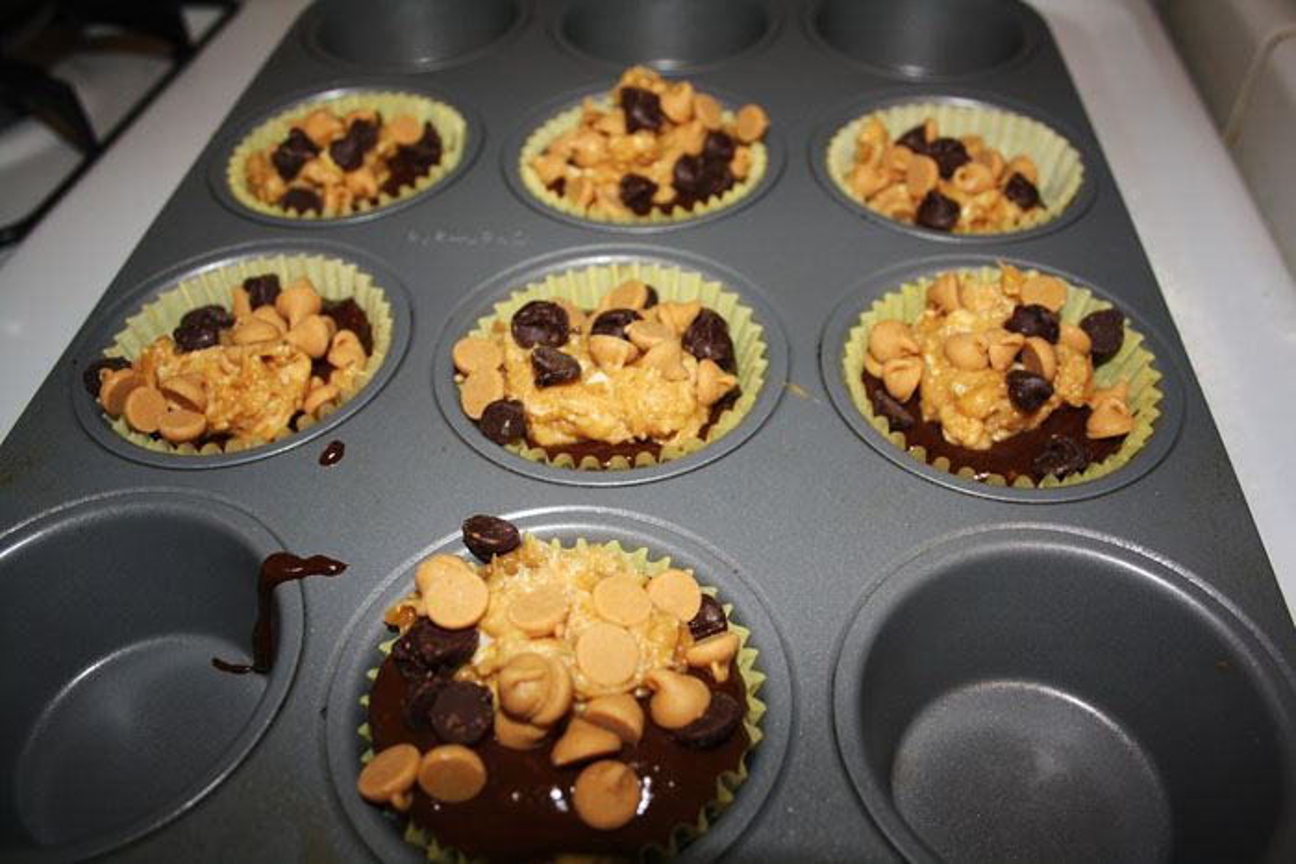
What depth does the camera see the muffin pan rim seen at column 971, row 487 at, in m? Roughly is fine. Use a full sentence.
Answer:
The distance between the lens and the muffin pan rim seen at column 971, row 487 is 0.24 m.
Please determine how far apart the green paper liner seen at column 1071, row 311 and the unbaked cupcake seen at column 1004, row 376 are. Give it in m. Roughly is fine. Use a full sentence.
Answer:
The Euclidean distance from the green paper liner seen at column 1071, row 311 to the unbaked cupcake seen at column 1004, row 376 measures 0.03 m.
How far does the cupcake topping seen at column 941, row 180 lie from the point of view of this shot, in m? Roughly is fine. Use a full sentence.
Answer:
The depth of the cupcake topping seen at column 941, row 180 is 0.31 m.
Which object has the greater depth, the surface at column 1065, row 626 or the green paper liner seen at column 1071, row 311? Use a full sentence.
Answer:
Of the surface at column 1065, row 626 and the green paper liner seen at column 1071, row 311, the more remote from the camera is the green paper liner seen at column 1071, row 311.
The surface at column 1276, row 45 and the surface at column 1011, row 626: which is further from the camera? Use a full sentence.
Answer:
Given the surface at column 1276, row 45 and the surface at column 1011, row 626, the farther one from the lens is the surface at column 1276, row 45.
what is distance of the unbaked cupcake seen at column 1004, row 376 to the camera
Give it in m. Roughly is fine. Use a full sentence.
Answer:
Looking through the camera, the unbaked cupcake seen at column 1004, row 376 is about 0.26 m away.
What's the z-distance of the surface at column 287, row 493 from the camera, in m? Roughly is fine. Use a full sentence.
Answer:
The camera is separated from the surface at column 287, row 493 by 0.25 m.
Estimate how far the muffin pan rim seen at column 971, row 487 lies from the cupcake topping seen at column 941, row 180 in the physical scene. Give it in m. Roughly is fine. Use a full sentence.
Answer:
The actual distance between the cupcake topping seen at column 941, row 180 and the muffin pan rim seen at column 971, row 487 is close to 0.10 m.
